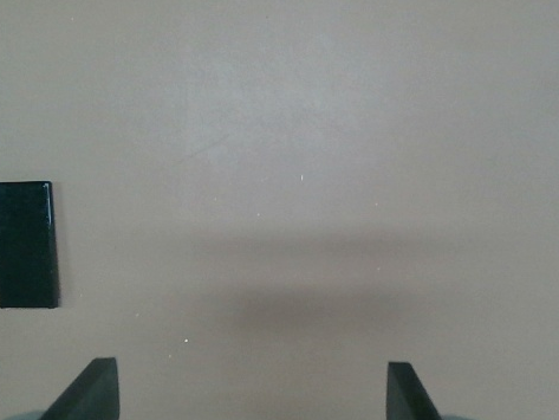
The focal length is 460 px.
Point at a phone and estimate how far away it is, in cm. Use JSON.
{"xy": [20, 204], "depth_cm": 55.0}
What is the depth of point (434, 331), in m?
0.571
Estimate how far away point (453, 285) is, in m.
0.565
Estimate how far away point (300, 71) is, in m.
0.540
